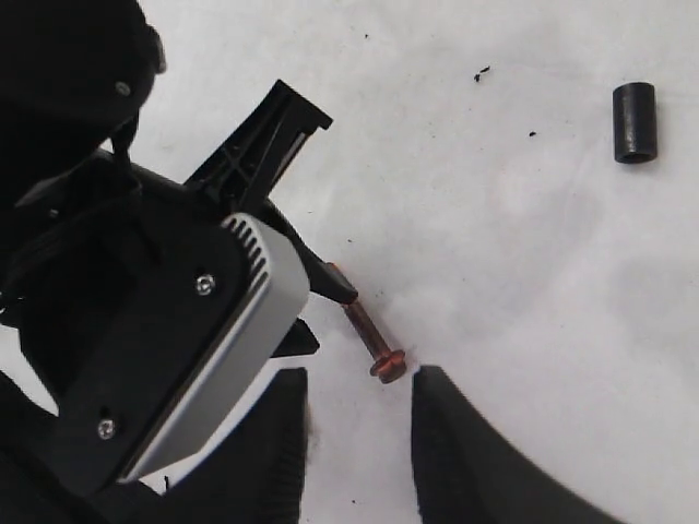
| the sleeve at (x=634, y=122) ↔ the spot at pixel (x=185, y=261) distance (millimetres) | 201 |
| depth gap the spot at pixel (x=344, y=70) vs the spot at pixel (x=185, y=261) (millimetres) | 191 |
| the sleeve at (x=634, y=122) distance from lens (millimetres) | 233 |
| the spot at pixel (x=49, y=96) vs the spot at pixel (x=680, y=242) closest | spot at pixel (x=49, y=96) |
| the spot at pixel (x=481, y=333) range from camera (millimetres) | 260 |
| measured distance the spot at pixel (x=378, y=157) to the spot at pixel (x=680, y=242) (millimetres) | 149 |
